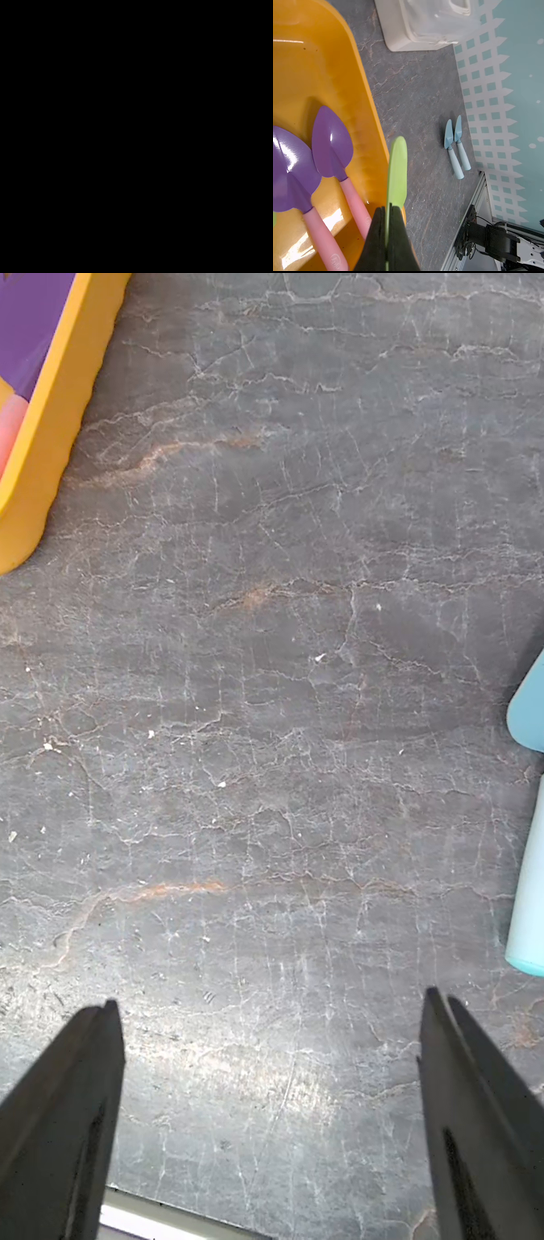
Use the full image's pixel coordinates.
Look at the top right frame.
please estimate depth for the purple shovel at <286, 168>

about 17.7 cm

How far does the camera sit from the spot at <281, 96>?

about 17.7 cm

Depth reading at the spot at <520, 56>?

about 61.0 cm

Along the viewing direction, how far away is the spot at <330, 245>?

about 19.7 cm

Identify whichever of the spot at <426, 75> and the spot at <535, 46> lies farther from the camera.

the spot at <535, 46>

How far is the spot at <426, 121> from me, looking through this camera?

about 45.7 cm

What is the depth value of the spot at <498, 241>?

about 53.8 cm

